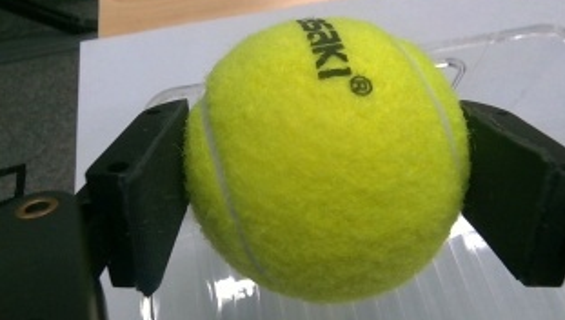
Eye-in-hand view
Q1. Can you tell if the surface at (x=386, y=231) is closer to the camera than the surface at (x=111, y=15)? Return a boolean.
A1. True

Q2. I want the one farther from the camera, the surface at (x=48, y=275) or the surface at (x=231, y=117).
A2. The surface at (x=231, y=117).

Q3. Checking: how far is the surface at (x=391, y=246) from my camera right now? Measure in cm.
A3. 8.3 centimeters.

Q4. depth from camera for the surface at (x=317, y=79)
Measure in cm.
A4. 8.2 centimeters.

